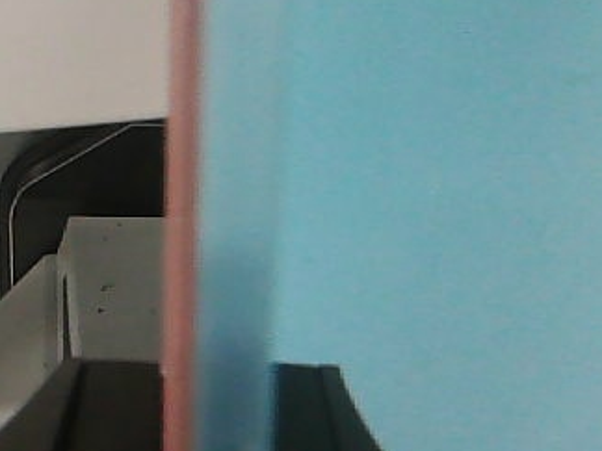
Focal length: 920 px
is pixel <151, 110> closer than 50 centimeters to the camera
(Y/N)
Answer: Y.
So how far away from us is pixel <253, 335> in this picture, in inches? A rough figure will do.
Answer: It's roughly 3 inches from the lens.
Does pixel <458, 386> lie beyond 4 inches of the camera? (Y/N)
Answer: Y.
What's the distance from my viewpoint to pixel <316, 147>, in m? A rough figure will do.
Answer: 0.18 meters.
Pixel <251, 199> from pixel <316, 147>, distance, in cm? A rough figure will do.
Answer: Just about 9 centimeters.
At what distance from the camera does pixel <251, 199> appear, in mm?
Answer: Roughly 86 millimeters.
